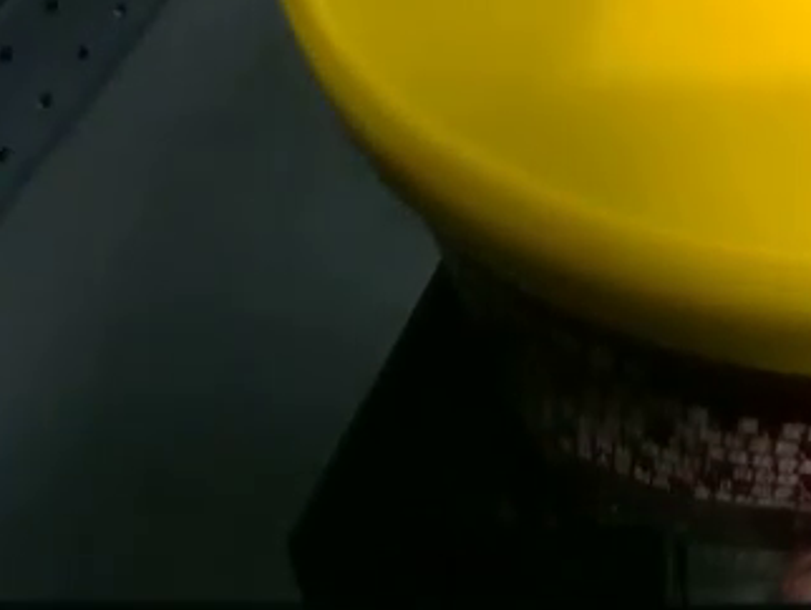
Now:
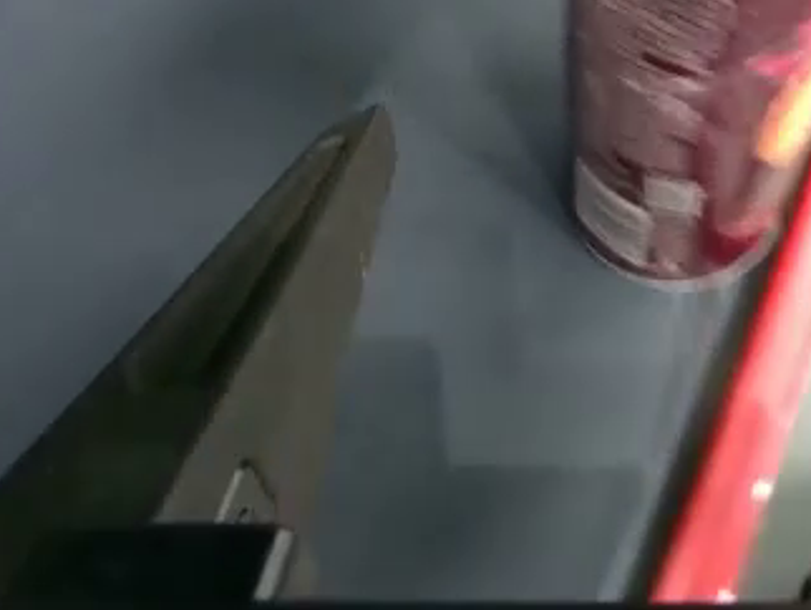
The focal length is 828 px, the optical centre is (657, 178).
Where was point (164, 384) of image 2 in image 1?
on the gripper
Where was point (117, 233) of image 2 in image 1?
out of view
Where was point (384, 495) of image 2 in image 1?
out of view
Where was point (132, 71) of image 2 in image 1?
[43, 532]
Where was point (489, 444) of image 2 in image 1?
out of view
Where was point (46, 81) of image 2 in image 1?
out of view
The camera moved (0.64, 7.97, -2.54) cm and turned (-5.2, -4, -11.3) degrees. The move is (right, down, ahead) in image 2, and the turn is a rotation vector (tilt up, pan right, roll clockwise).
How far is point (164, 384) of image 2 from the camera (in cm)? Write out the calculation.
Same point in image 1: it moves with the camera, so can't triangulate
Depth ~ 7.8 cm
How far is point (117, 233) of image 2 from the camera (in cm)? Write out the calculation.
Same point in image 1: out of view, so can't triangulate
Depth ~ 24.7 cm
